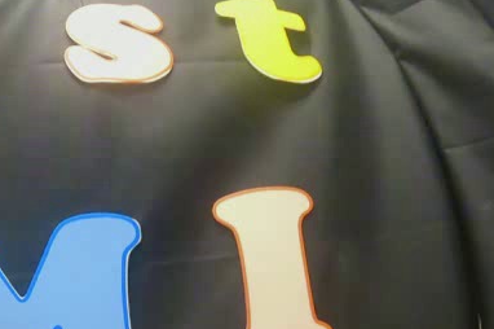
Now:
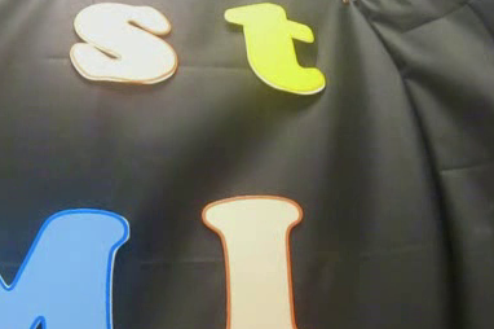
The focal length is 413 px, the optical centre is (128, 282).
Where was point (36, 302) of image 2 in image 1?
[53, 311]
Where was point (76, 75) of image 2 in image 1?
[73, 79]
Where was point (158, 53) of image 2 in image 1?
[153, 51]
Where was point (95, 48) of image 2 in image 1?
[89, 50]
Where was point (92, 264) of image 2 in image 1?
[106, 269]
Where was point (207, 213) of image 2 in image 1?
[217, 208]
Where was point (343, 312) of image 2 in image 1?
[361, 298]
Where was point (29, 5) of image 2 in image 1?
[17, 12]
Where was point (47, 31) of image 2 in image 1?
[38, 36]
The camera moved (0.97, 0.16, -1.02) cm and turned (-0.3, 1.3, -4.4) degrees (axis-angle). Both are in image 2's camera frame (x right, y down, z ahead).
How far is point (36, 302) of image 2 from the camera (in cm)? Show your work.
In image 1: (53, 311)
Lens distortion: small
Corrected for the turn = (53, 311) rotated by (0.3, -1.3, 4.4) degrees = (41, 303)
Disparity in x = 41 - 36 = 5 px, too small to triangulate
Depth by eye ≈ 55.0 cm
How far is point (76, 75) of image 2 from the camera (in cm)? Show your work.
In image 1: (73, 79)
Lens distortion: too large to triangulate
Depth by eye ≈ 60.5 cm
